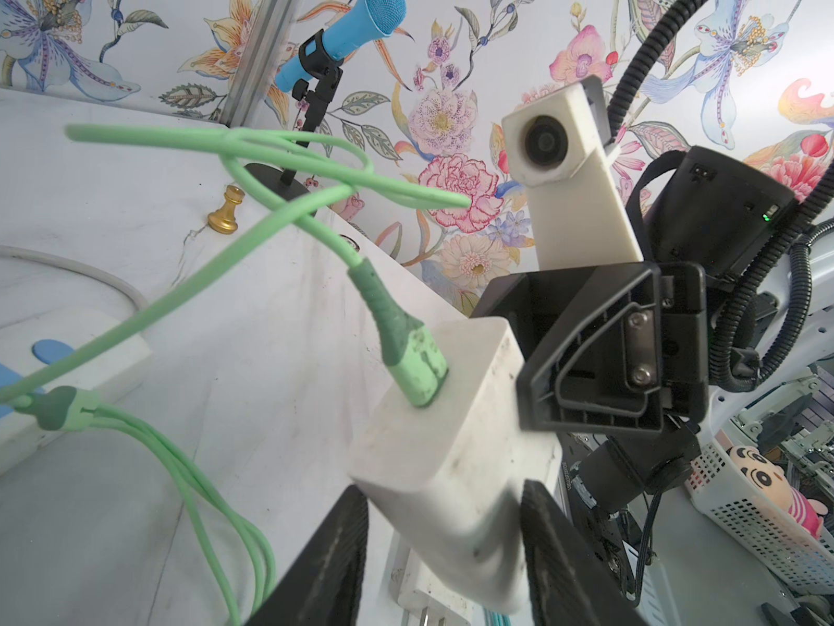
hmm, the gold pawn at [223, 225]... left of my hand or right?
left
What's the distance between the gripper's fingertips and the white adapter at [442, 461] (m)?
0.033 m
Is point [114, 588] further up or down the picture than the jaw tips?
down
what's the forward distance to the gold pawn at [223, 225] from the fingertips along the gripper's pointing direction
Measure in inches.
12.3 in
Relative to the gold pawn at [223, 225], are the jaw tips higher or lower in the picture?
lower
